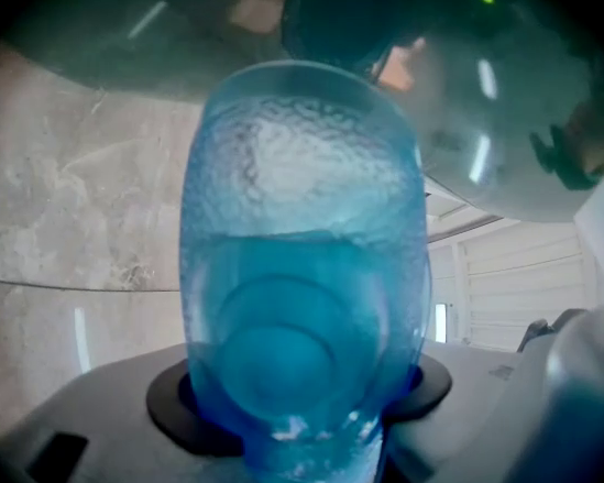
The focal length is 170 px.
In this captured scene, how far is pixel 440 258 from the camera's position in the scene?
2.140 metres

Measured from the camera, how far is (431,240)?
7.312 ft

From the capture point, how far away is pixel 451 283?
76.75 inches

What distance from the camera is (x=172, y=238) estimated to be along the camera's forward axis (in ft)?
0.797

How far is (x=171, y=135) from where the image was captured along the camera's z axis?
0.696ft

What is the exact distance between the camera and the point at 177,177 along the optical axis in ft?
0.837

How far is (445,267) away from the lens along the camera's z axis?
2072mm

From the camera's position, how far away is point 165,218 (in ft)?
0.742
